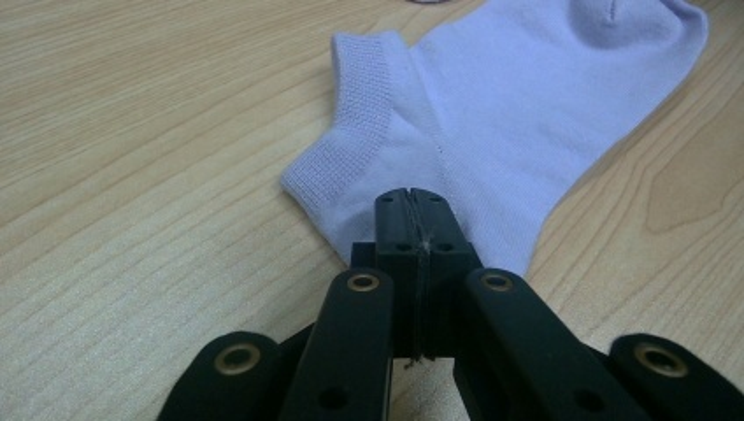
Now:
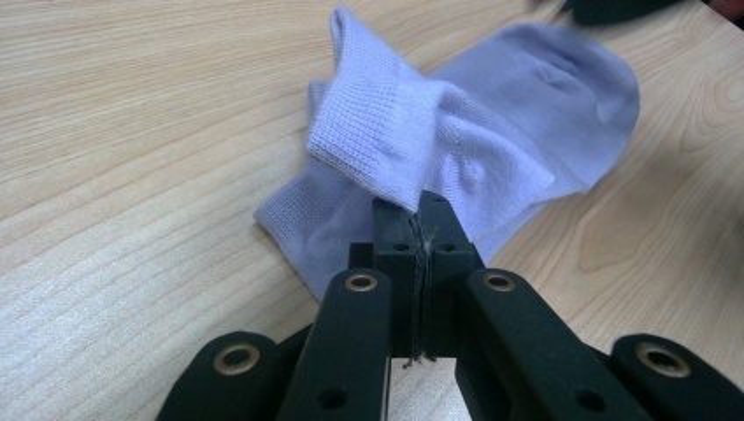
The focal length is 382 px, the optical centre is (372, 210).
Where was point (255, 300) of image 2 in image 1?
[267, 286]
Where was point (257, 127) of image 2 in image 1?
[263, 101]
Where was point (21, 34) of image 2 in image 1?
[29, 34]
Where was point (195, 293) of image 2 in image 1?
[204, 282]
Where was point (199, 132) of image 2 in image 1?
[203, 113]
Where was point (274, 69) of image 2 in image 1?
[280, 38]
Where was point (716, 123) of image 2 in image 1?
out of view
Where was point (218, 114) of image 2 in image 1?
[223, 93]
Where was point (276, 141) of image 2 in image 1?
[284, 114]
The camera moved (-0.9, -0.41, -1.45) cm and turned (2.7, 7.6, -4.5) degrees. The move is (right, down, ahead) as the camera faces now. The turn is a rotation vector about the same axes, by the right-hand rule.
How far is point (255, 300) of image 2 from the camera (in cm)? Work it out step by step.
Match in image 1: (267, 286)
Lens distortion: small
Corrected for the turn = (267, 286) rotated by (-2.7, -7.6, 4.5) degrees = (202, 298)
Disparity in x = 202 - 255 = -53 px
Pixels from centre = 202 - 372 = -170 px
Depth = (focal length · move right - pixels from centre · move ahead) / disparity = (382 · (-0.9) - (-170) · (-1.45)) / (-53) = (-343.8 - 246.5) / (-53) = -590.3 / (-53) = 11.1 cm
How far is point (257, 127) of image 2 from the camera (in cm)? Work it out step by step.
Match in image 1: (263, 101)
Lens distortion: small
Corrected for the turn = (263, 101) rotated by (-2.7, -7.6, 4.5) degrees = (216, 105)
Disparity in x = 216 - 257 = -41 px
Pixels from centre = 216 - 372 = -156 px
Depth = (focal length · move right - pixels from centre · move ahead) / disparity = (382 · (-0.9) - (-156) · (-1.45)) / (-41) = (-343.8 - 226.2) / (-41) = -570 / (-41) = 13.9 cm
